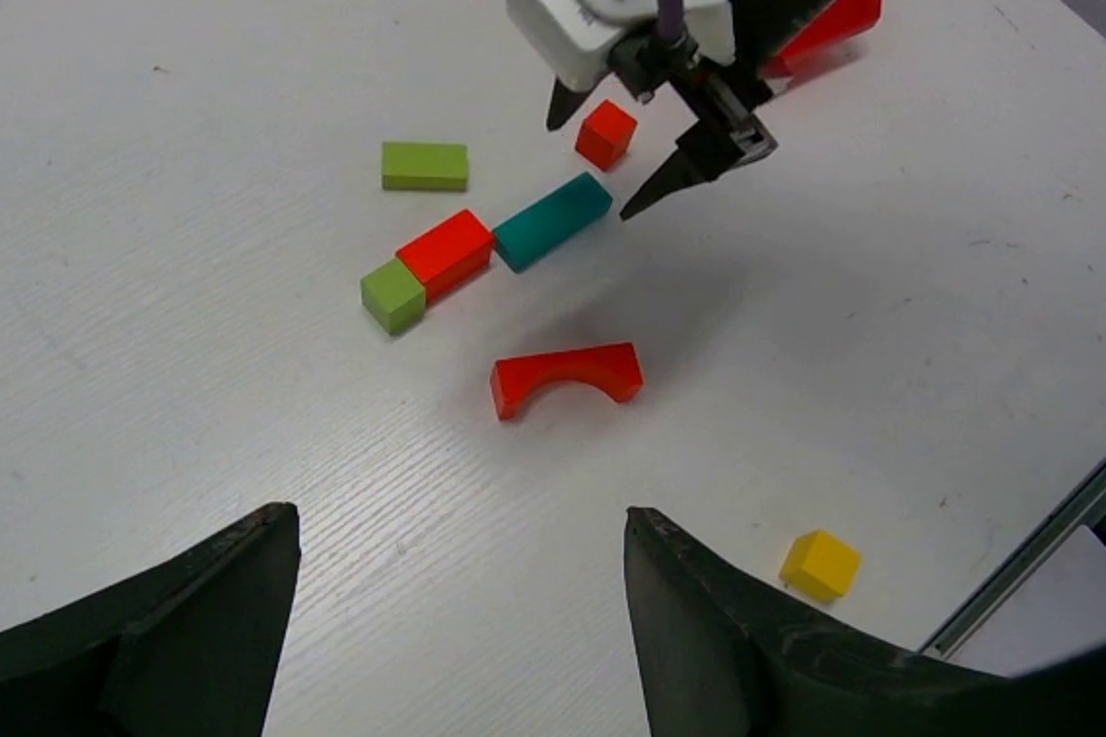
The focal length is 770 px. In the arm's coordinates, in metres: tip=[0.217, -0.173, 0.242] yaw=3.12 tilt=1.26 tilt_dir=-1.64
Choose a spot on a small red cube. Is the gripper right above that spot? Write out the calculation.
Small red cube: at (605, 137)
Where the gripper would land: (406, 649)
Offset right in the picture ≈ 0.105 m
Offset up in the picture ≈ 0.290 m
Picture right, in the arm's axes = (cos(yaw), sin(yaw)) = (cos(3.12), sin(3.12)) = (-1.000, 0.022)
Picture up, in the arm's axes = (-sin(yaw), cos(yaw)) = (-0.022, -1.000)
Move = offset right * picture right + offset up * picture up = 0.105 * (-1.000, 0.022) + 0.290 * (-0.022, -1.000) = (-0.111, -0.288) m
Goal = tip + move = (0.217, -0.173) + (-0.111, -0.288) = (0.106, -0.461) m
Length of the move = sqrt((-0.111)^2 + (-0.288)^2) = 0.309 m
Lined up (within 0.02 m)? 0.309 >= 0.02, so no
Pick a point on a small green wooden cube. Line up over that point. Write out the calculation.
Small green wooden cube: at (393, 294)
Where the gripper would land: (406, 649)
Offset right in the picture ≈ -0.015 m
Offset up in the picture ≈ 0.176 m
Picture right, in the arm's axes = (cos(yaw), sin(yaw)) = (cos(3.12), sin(3.12)) = (-1.000, 0.022)
Picture up, in the arm's axes = (-sin(yaw), cos(yaw)) = (-0.022, -1.000)
Move = offset right * picture right + offset up * picture up = -0.015 * (-1.000, 0.022) + 0.176 * (-0.022, -1.000) = (0.011, -0.176) m
Goal = tip + move = (0.217, -0.173) + (0.011, -0.176) = (0.228, -0.349) m
Length of the move = sqrt(0.011^2 + (-0.176)^2) = 0.176 m
Lined up before moving (within 0.02 m)? 0.176 >= 0.02, so no
